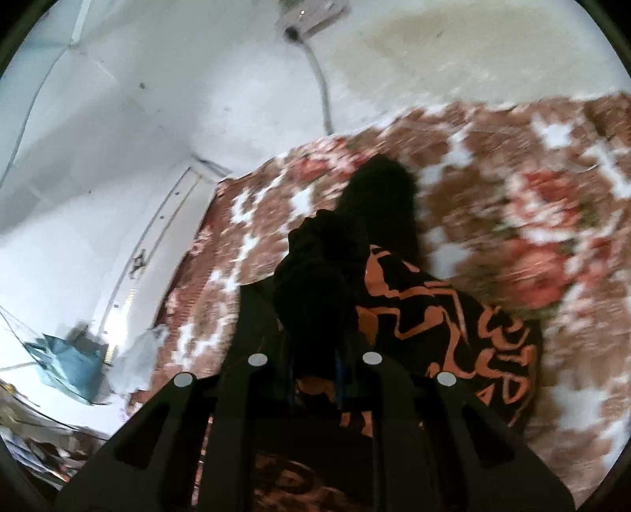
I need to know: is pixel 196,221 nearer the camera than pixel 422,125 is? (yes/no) No.
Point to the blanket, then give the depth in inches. 512,205, 14 inches
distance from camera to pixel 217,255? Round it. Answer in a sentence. Pixel 217,255 appears at a camera distance of 36 inches.
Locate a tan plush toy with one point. I don't see a tan plush toy.
